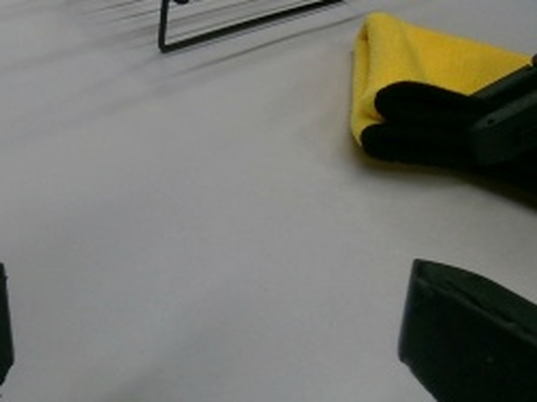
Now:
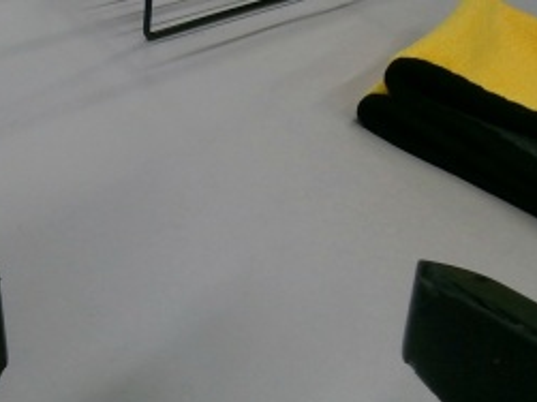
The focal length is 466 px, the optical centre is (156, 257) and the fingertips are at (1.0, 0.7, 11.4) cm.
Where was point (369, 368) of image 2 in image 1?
[367, 371]
